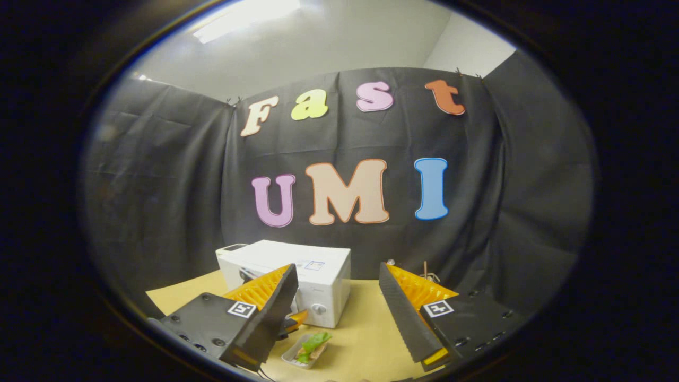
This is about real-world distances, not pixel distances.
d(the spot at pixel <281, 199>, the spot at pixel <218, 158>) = 0.632 m
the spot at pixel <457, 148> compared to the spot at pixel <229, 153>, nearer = the spot at pixel <457, 148>
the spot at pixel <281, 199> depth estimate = 0.828 m
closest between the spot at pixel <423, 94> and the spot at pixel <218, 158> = the spot at pixel <423, 94>
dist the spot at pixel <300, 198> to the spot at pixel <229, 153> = 0.696 m
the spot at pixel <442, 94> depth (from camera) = 0.622 m
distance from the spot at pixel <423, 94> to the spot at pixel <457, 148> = 0.365 m
